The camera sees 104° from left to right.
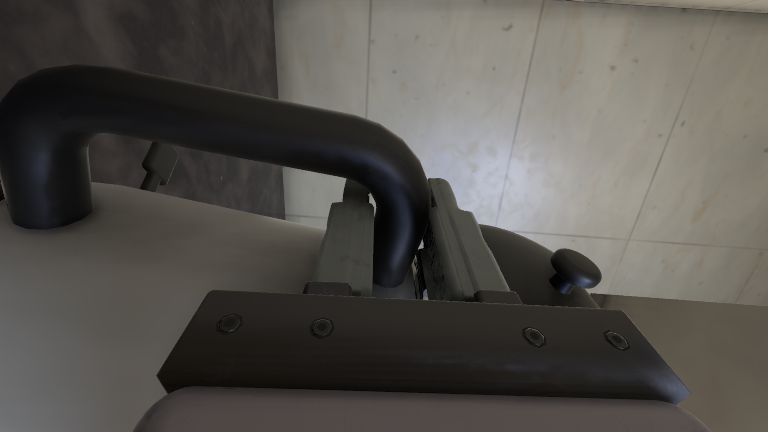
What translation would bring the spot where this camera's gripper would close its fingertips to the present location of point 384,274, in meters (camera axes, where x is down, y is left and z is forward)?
(0.035, 0.006, -0.015)

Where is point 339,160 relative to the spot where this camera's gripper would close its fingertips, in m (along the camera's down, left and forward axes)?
(-0.011, 0.021, -0.048)

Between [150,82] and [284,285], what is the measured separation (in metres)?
0.085

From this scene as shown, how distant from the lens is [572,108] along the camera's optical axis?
58.3 cm

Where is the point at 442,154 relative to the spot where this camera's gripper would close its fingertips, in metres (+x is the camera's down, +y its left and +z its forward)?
(-0.119, -0.115, 0.470)

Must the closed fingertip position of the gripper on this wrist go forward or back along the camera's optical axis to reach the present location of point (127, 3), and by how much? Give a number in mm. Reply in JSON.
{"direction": "forward", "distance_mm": 101}

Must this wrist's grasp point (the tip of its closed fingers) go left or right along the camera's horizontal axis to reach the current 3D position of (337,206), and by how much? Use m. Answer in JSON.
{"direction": "left", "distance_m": 0.024}

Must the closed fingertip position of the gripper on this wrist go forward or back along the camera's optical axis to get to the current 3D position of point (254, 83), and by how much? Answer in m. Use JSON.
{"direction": "forward", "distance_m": 0.338}

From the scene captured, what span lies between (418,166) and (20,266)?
0.482 feet

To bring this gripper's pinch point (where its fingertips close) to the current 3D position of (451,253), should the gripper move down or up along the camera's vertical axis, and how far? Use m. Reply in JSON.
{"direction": "down", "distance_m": 0.020}

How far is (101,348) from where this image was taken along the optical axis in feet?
0.340

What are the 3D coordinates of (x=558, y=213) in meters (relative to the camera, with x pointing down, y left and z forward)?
(-0.005, -0.381, 0.660)

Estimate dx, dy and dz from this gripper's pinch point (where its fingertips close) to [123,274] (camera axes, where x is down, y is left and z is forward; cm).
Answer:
(3.0, 10.4, -3.9)

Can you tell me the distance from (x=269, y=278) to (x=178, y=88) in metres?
0.077

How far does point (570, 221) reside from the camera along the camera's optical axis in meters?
0.666

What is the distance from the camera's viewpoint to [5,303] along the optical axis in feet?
0.331

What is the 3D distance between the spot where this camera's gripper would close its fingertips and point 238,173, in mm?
386

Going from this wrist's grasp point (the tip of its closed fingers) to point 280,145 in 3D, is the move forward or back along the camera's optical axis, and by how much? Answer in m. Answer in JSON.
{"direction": "back", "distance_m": 0.051}

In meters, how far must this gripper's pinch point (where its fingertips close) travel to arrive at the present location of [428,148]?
0.492

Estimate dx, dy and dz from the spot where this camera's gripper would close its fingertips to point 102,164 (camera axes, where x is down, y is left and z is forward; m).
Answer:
(-0.033, 0.231, 0.089)
